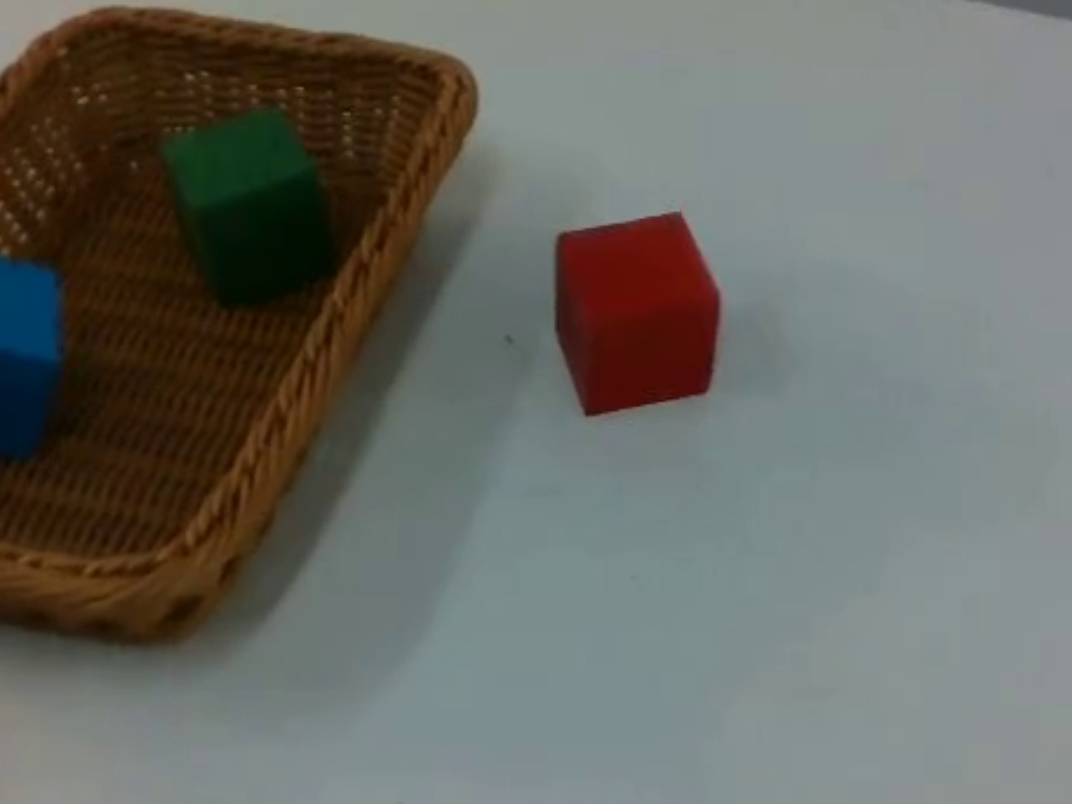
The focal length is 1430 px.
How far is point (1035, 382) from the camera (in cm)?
54.0
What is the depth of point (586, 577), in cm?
49.2
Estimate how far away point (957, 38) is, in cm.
68.7
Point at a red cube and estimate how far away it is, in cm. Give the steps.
Position in the image: (638, 311)
Edges: (622, 223), (653, 402)
Span in pixels = √((653 − 622)² + (402 − 223)²) = 182 px
Actual span ≈ 6.7 cm
Depth = focal length × actual span ÷ span in pixels = 1430 × 6.7 ÷ 182 = 52.6 cm
